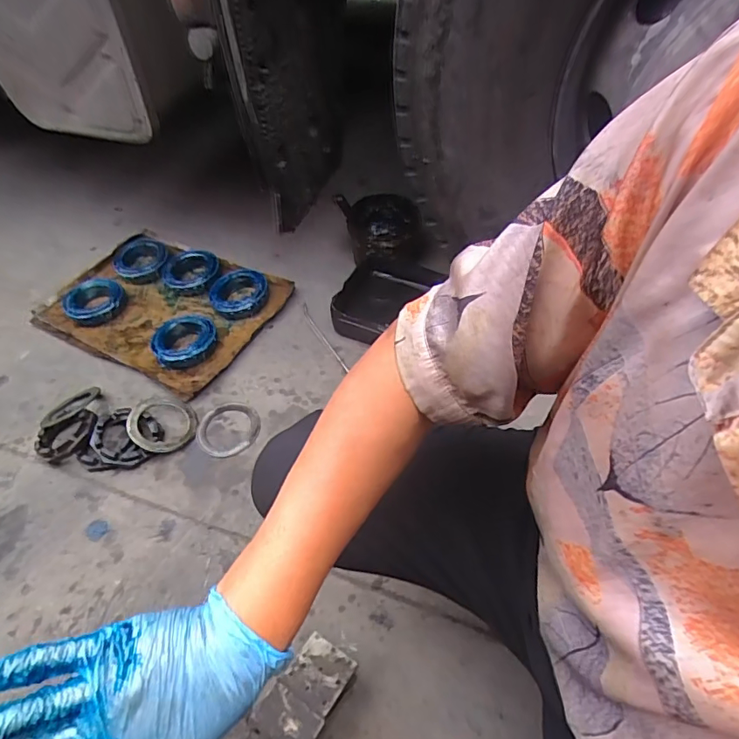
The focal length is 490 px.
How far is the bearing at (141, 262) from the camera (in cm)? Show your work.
Edges: (113, 258), (168, 258)
Physical size ≈ 14.6 cm
Size in the image = 168 - 113 = 55 px
Depth = focal length × physical size / size in the image = 490 × 14.6 / 55 = 130.1 cm
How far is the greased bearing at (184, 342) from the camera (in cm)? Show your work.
Edges: (150, 342), (217, 341)
Physical size ≈ 15.0 cm
Size in the image = √((217 - 150)² + (342 - 341)²) = 67 px
Depth = focal length × physical size / size in the image = 490 × 15.0 / 67 = 109.7 cm
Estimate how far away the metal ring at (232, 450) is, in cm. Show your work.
Edges: (196, 430), (260, 430)
Physical size ≈ 12.4 cm
Size in the image = 260 - 196 = 64 px
Depth = focal length × physical size / size in the image = 490 × 12.4 / 64 = 94.9 cm
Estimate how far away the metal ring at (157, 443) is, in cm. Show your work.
Edges: (125, 425), (197, 425)
Physical size ≈ 14.1 cm
Size in the image = 197 - 125 = 72 px
Depth = focal length × physical size / size in the image = 490 × 14.1 / 72 = 96.0 cm
